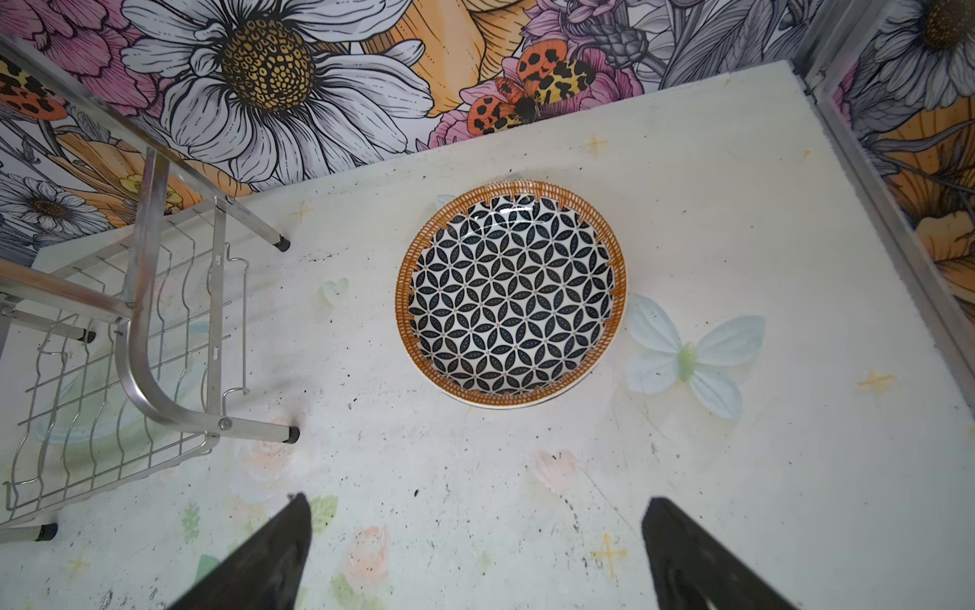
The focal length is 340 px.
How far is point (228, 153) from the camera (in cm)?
44.0
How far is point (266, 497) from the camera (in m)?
0.334
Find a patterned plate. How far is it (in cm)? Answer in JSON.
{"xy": [512, 272], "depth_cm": 33.3}
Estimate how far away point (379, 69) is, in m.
0.363
